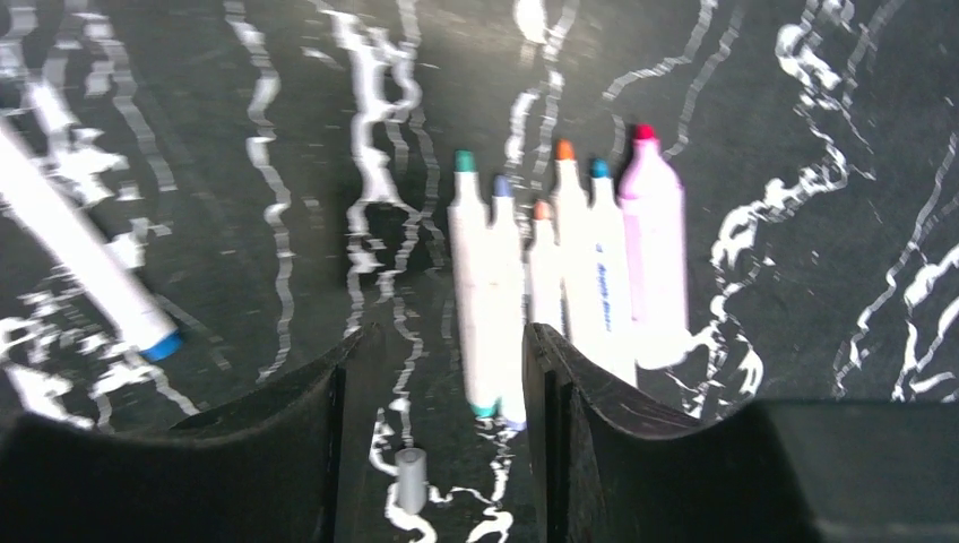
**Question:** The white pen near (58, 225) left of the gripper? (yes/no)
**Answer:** yes

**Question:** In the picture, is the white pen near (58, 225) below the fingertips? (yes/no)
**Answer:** no

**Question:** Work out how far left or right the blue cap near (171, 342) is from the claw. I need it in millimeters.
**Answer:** 109 mm left

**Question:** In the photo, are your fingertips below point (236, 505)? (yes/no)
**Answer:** no

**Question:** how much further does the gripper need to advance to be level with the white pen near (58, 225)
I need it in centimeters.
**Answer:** approx. 4.1 cm

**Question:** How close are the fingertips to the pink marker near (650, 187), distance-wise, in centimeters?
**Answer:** approx. 9.3 cm

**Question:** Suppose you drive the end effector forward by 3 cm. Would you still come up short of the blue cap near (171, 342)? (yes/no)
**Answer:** no

